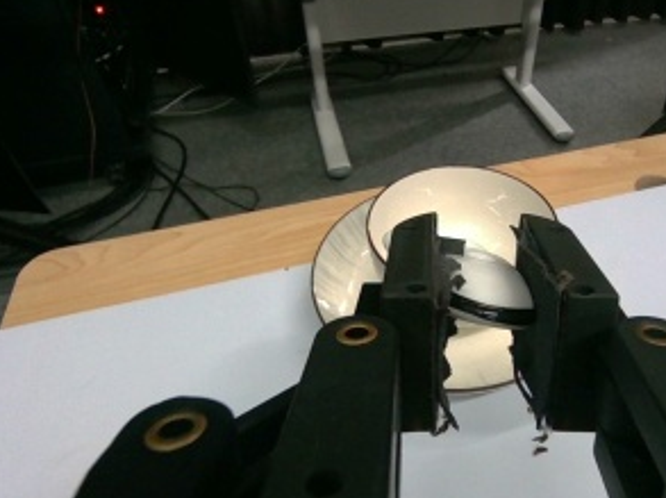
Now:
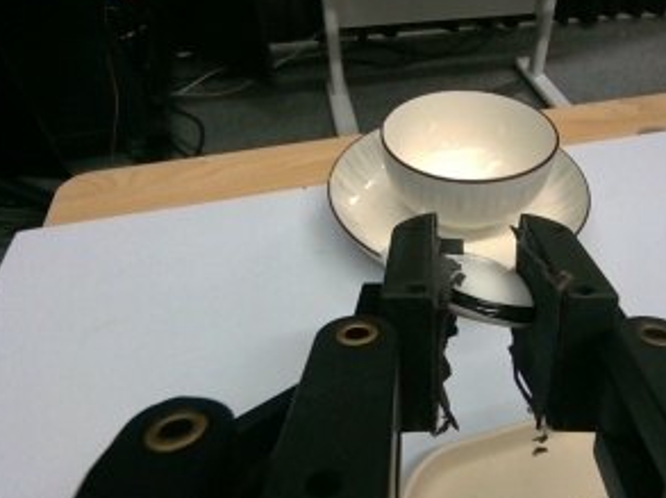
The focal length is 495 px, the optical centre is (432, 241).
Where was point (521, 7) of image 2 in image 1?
[507, 18]
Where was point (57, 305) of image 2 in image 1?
[14, 430]
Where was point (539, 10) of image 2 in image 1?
[525, 20]
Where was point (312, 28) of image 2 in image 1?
[295, 42]
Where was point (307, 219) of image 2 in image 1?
[290, 310]
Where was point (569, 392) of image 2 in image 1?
on the gripper
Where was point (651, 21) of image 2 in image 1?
[637, 25]
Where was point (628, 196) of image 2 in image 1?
[630, 267]
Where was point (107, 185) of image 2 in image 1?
[74, 265]
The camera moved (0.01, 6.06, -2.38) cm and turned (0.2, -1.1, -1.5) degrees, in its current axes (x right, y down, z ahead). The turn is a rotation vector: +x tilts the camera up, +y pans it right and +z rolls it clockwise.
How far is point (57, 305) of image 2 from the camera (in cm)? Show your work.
Match in image 1: (14, 430)
Lens distortion: small
Corrected for the turn = (14, 430) rotated by (-0.2, 1.1, 1.5) degrees = (25, 418)
Shift in y = 418 − 305 = 113 px
Pixels from centre = 418 − 241 = 177 px
Depth = (focal length × move down − pixels from centre × move ahead) / shift = (495 × 6.06 − 177 × (-2.38)) / 113 = (2999.7 − (-421.26)) / 113 = 3420.96 / 113 = 30.3 cm
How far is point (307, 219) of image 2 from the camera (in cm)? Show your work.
Match in image 1: (290, 310)
Lens distortion: small
Corrected for the turn = (290, 310) rotated by (-0.2, 1.1, 1.5) degrees = (298, 308)
Shift in y = 308 − 219 = 89 px
Pixels from centre = 308 − 241 = 67 px
Depth = (focal length × move down − pixels from centre × move ahead) / shift = (495 × 6.06 − 67 × (-2.38)) / 89 = (2999.7 − (-159.46)) / 89 = 3159.16 / 89 = 35.5 cm
